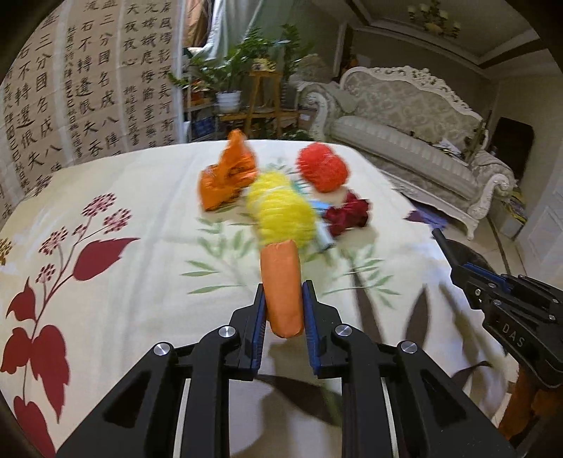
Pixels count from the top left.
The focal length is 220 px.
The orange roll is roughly 0.019 metres across.
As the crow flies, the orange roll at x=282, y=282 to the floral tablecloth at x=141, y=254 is 0.144 metres.
